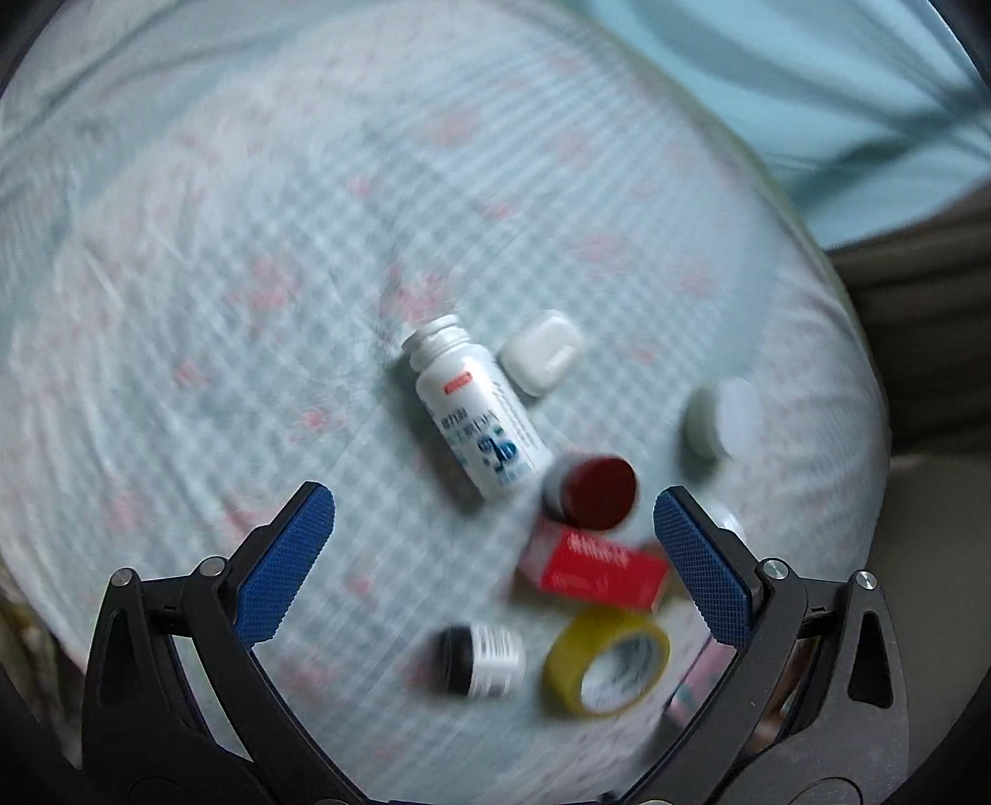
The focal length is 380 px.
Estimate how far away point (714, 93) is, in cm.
52.5
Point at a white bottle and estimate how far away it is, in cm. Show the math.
Pixel: (462, 387)
Edge pixels: (425, 324), (521, 485)
Apparent size = √((521 − 425)² + (485 − 324)²) = 187 px
True size ≈ 10.7 cm
Depth = focal length × true size / apparent size = 380 × 10.7 / 187 = 21.7 cm
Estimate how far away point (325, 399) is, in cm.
21.6
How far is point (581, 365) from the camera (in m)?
0.272
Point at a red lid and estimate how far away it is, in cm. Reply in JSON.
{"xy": [600, 487], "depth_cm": 22.6}
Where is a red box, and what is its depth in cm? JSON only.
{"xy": [573, 563], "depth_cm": 21.1}
